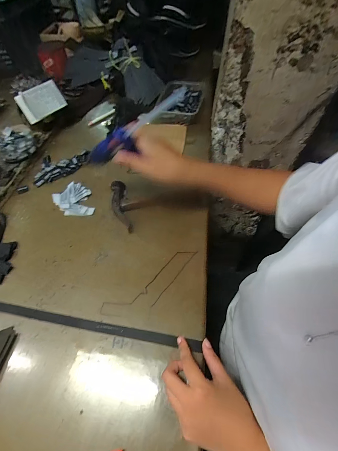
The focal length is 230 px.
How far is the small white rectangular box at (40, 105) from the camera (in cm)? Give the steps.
Endpoints: (21, 111), (59, 90)
Physical size ~ 10.8 cm
Size in the image = sqrt((59 - 21)**2 + (111 - 90)**2) = 43 px
Depth = focal length * physical size / size in the image = 230 * 10.8 / 43 = 57.8 cm
